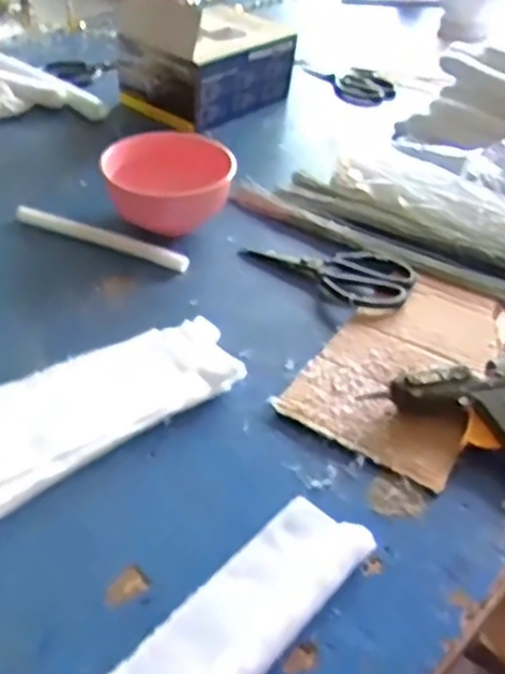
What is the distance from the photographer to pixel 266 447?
606 mm

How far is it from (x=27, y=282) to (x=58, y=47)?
27.68 inches

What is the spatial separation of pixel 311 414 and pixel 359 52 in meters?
1.11

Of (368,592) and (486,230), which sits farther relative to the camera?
(486,230)

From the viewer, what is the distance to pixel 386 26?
57.69 inches

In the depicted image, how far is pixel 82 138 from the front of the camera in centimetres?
101.4

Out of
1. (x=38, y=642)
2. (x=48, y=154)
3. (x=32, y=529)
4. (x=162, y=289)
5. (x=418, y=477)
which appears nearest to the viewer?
(x=38, y=642)

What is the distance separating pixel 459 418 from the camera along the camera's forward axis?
0.61 meters

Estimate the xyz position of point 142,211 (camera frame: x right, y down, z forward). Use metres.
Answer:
(-0.119, -0.135, 0.786)

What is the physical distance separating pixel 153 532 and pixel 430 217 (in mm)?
484

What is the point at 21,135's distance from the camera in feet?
3.30

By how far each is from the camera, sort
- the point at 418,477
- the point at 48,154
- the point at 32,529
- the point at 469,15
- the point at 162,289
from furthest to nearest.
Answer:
the point at 469,15 > the point at 48,154 > the point at 162,289 > the point at 418,477 > the point at 32,529

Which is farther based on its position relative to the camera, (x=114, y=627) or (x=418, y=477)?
(x=418, y=477)

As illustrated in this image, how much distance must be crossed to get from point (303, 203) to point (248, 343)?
247 millimetres

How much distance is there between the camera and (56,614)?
489 mm

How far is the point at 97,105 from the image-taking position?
1.05m

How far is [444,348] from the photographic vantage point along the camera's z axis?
691 millimetres

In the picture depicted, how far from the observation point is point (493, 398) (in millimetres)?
613

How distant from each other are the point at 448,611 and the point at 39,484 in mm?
293

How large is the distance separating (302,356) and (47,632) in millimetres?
312

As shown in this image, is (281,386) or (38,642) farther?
(281,386)

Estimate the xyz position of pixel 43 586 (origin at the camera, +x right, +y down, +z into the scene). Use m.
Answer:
(-0.137, 0.161, 0.499)

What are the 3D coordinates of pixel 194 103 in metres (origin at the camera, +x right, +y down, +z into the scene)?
(-0.083, -0.333, 1.026)
